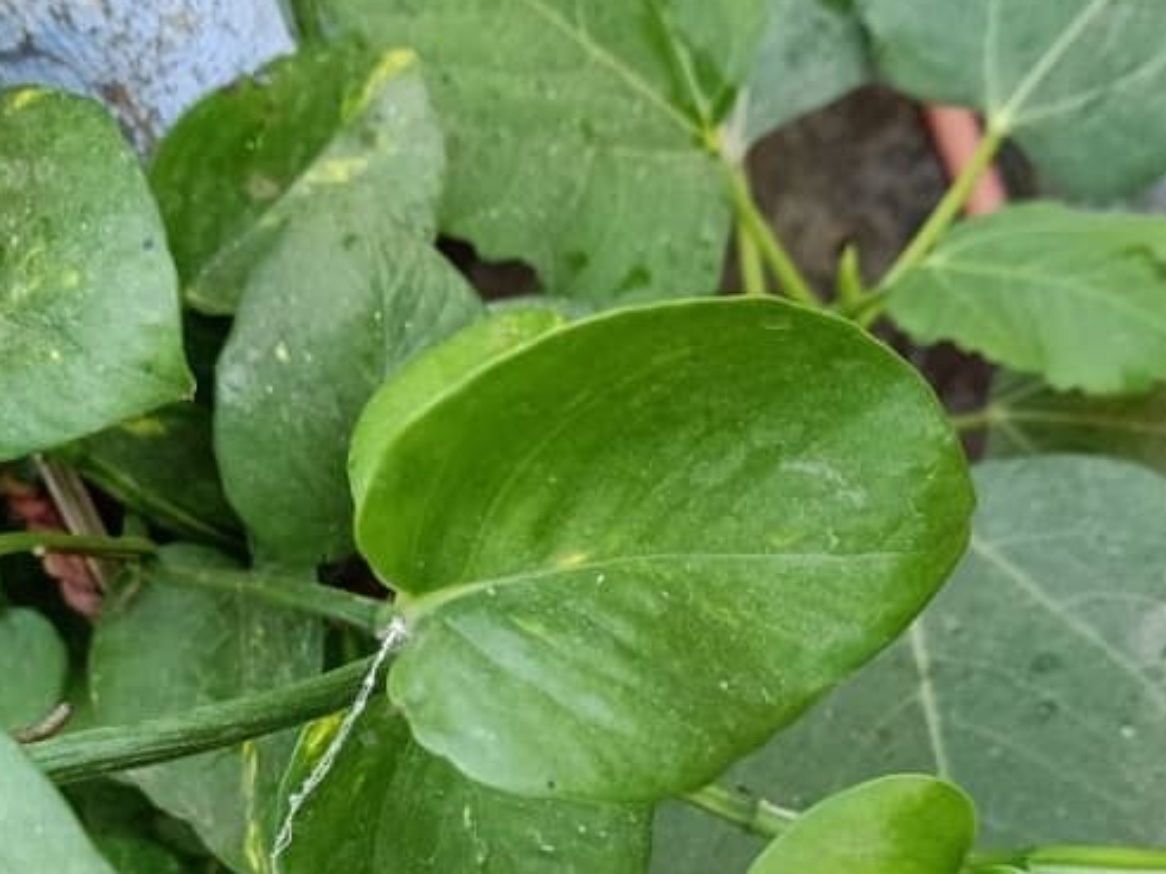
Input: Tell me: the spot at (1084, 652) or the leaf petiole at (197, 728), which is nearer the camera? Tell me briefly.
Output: The leaf petiole at (197, 728), by the look of it.
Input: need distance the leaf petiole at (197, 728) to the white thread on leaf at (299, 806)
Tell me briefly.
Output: Around 1.2 inches.
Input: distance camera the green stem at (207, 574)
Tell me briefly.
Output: 14.7 inches or so.
